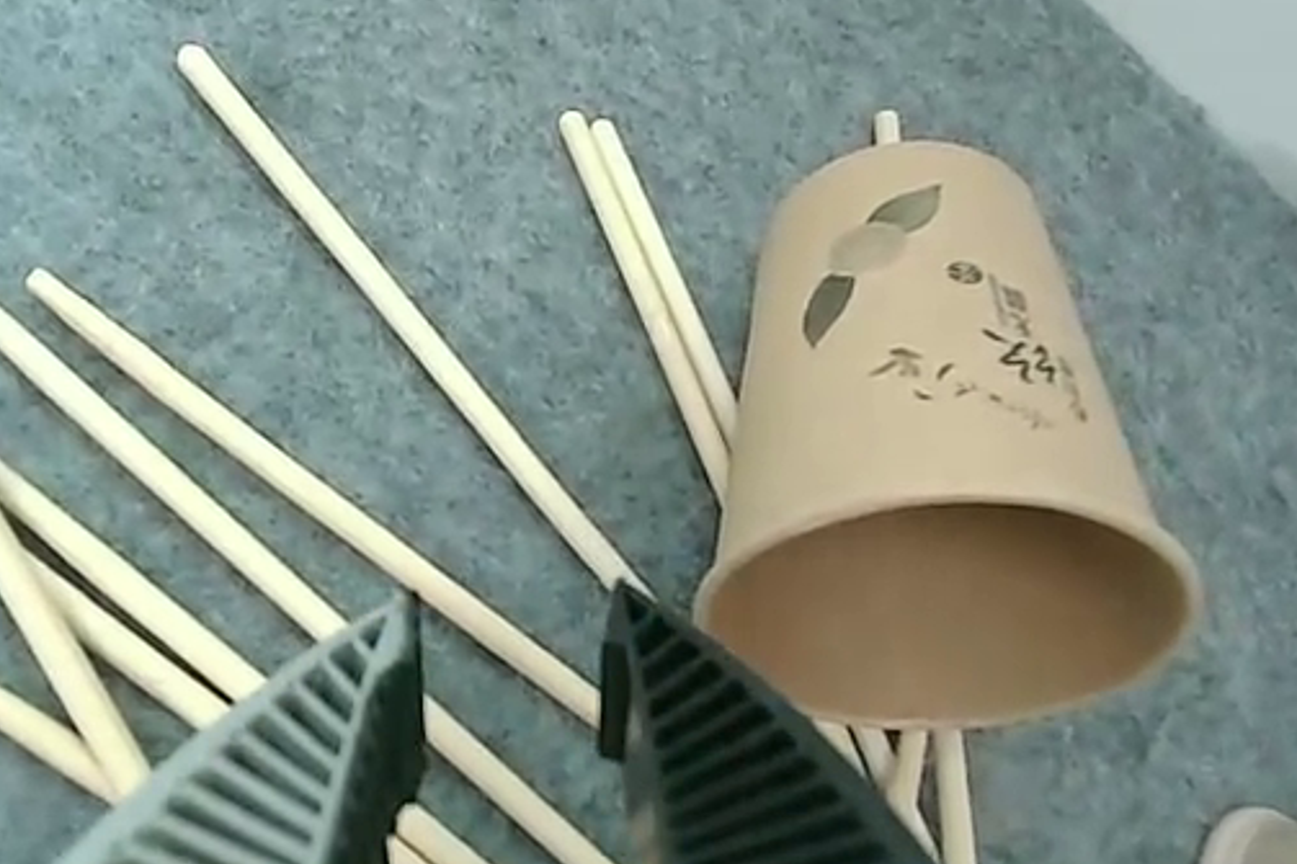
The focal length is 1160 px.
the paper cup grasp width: 6.2 centimetres.
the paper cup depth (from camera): 15.1 centimetres.
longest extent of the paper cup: 10.1 centimetres.
